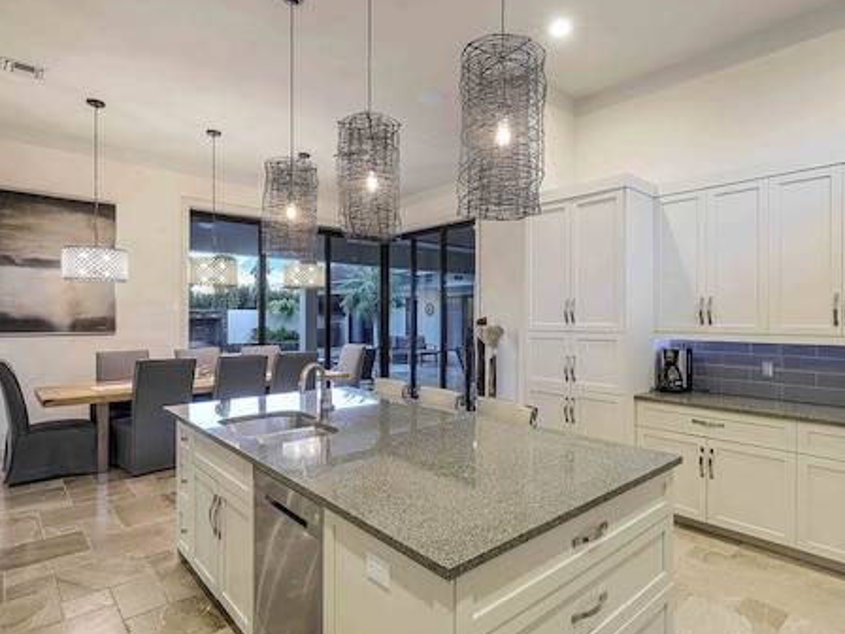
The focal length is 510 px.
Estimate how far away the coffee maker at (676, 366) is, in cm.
364.6
